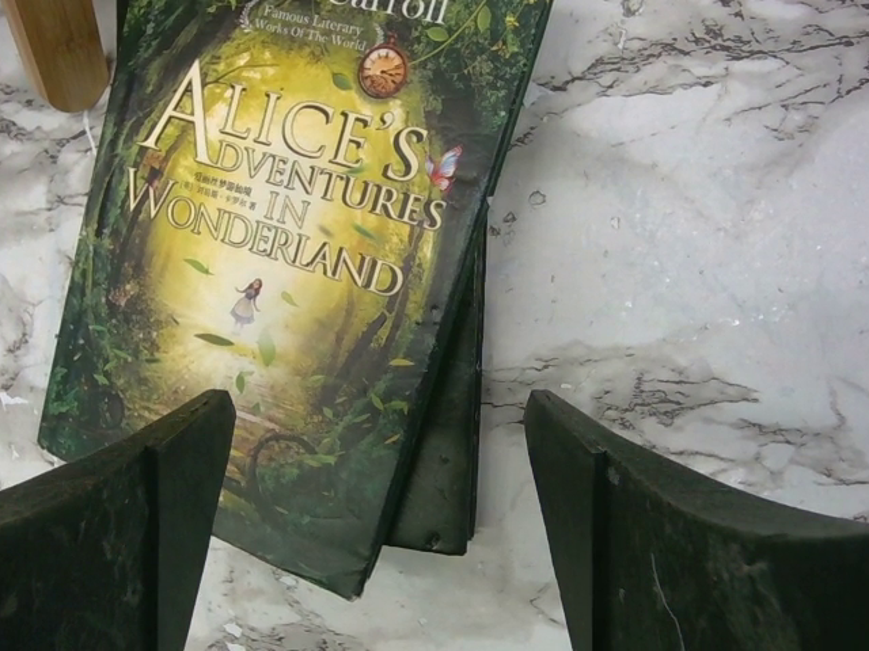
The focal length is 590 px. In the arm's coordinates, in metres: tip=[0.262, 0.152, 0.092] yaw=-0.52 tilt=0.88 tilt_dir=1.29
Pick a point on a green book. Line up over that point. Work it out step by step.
Green book: pixel (311, 115)
Going straight down, the gripper lands at: (420, 380)
Error right in the picture ≈ -0.037 m
Error up in the picture ≈ 0.089 m
Picture right, in the arm's axes = (cos(yaw), sin(yaw)) = (cos(-0.52), sin(-0.52)) = (0.868, -0.497)
Picture up, in the arm's axes = (-sin(yaw), cos(yaw)) = (0.497, 0.868)
Move = error right · picture right + error up · picture up = -0.037 · (0.868, -0.497) + 0.089 · (0.497, 0.868) = (0.012, 0.096) m
New position = tip + move = (0.262, 0.152) + (0.012, 0.096) = (0.274, 0.248) m
Length of the move = √(0.012² + 0.096²) = 0.097 m
Already lined up (within 0.02 m)? 0.097 ≥ 0.02, so no
